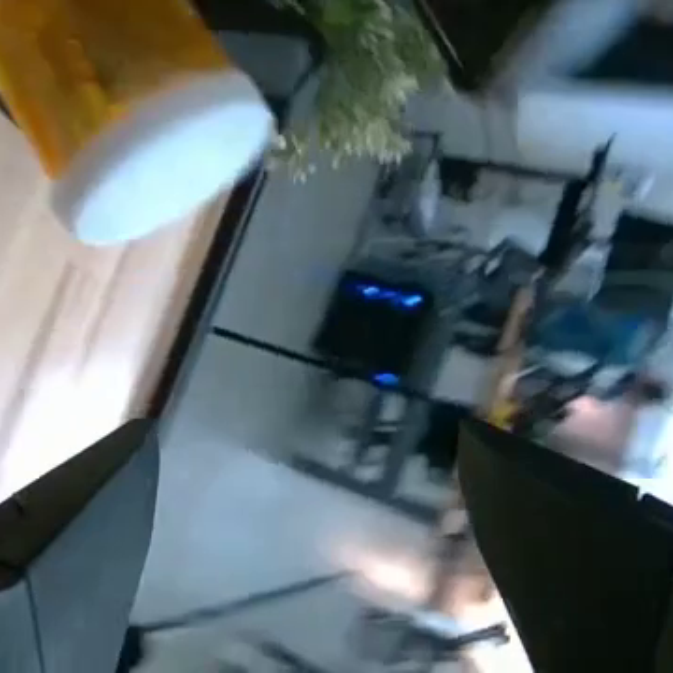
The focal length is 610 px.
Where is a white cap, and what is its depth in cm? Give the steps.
Location: (171, 156)
Endpoints: (68, 226), (256, 94)
Apparent size = √((256 - 68)² + (226 - 94)²) = 230 px
Physical size ≈ 3.9 cm
Depth = focal length · physical size / apparent size = 610 · 3.9 / 230 = 10.3 cm
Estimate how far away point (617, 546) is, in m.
0.066
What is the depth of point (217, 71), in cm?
9.5
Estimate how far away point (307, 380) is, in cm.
300.6
